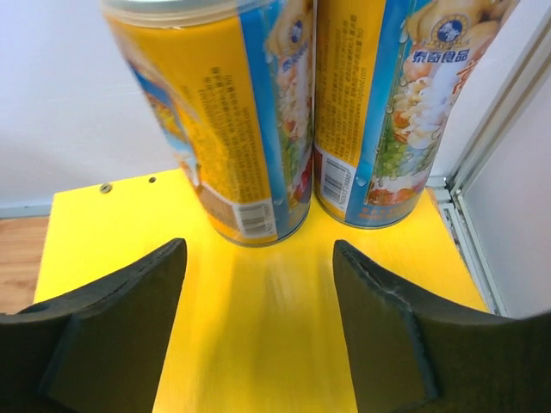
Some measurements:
(1) How far is the fingertip position from the can at (220, 68)? (Unit: millimetres)
Solution: 81 millimeters.
(2) Need the left-right offset of the white plastic lid at (150, 13) wrt the fingertips. (Unit: millimetres)
Solution: Left by 24 millimeters.
